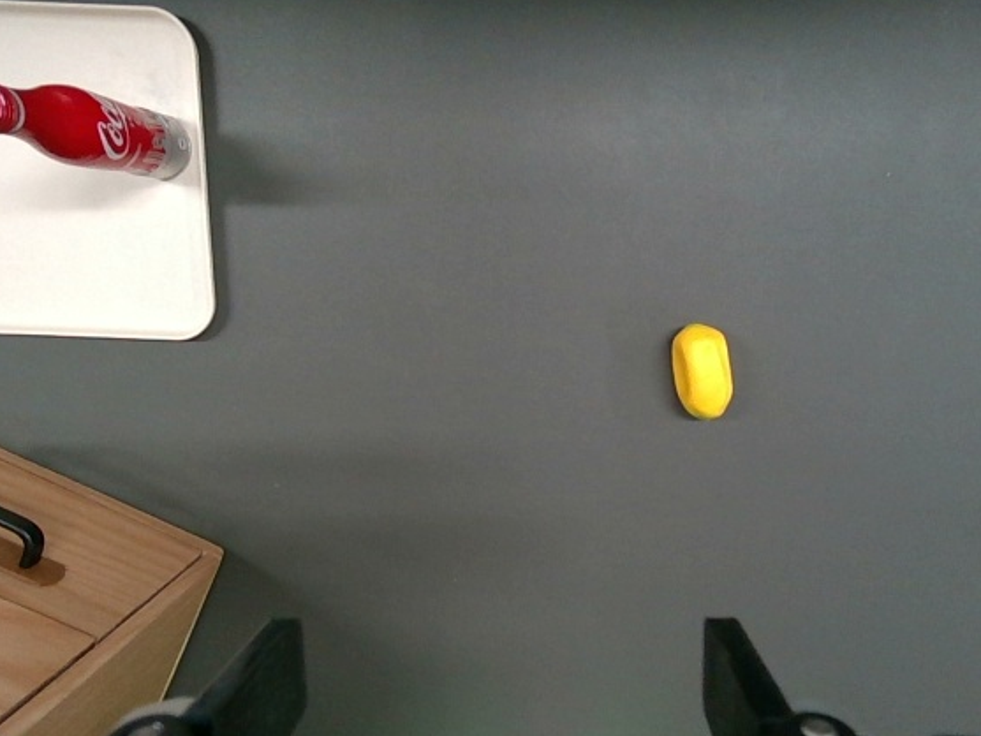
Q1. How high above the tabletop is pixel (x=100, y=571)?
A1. Approx. 4.1 inches.

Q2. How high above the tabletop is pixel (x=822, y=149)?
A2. Approx. 0.0 inches.

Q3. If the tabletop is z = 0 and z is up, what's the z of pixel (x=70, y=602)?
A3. Approx. 5.8 inches.

